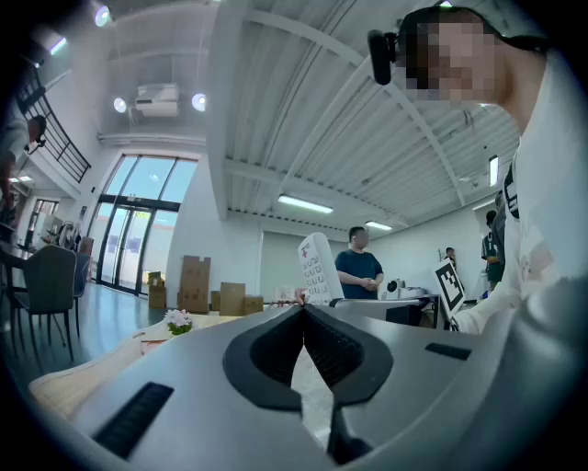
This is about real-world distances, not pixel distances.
Straight-line distance, the spot at (x=217, y=151) to the spot at (x=370, y=169): 254 cm.
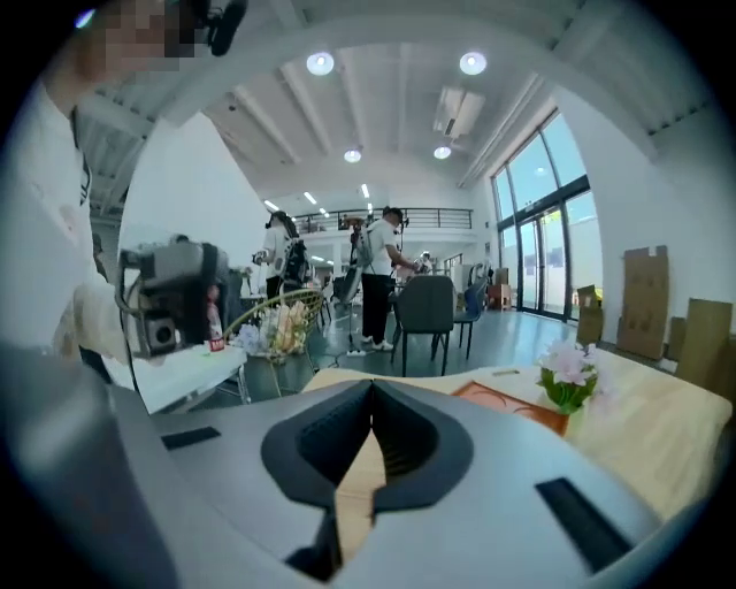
Straight-line distance, the spot at (x=323, y=234) to the container at pixel (x=511, y=403): 719 cm.
